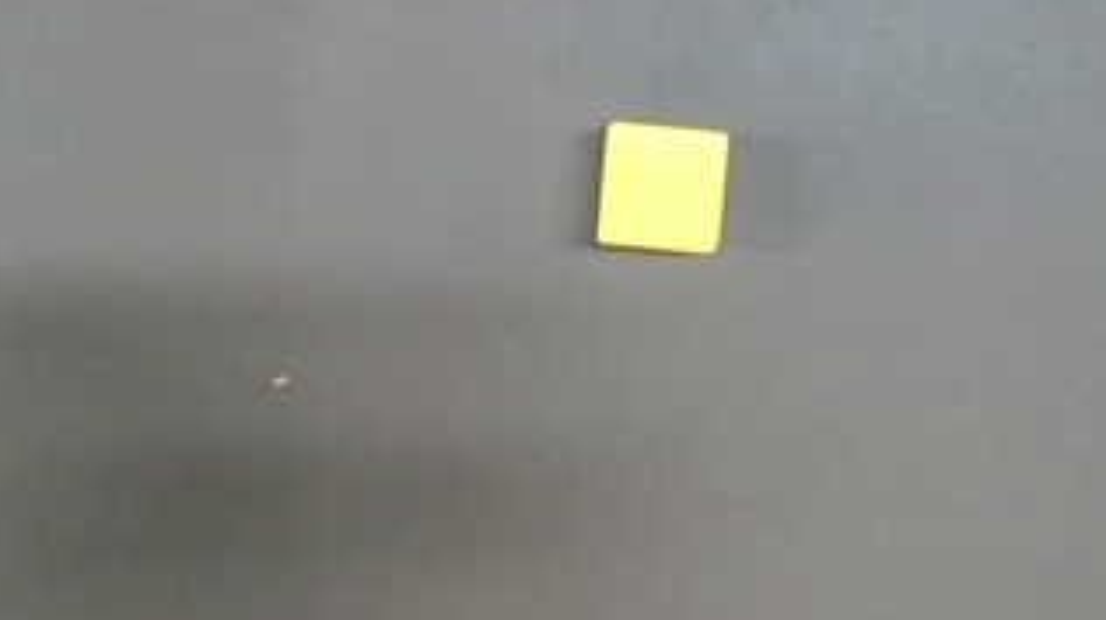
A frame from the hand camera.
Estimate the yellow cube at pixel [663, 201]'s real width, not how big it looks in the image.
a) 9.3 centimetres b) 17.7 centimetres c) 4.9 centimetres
c)
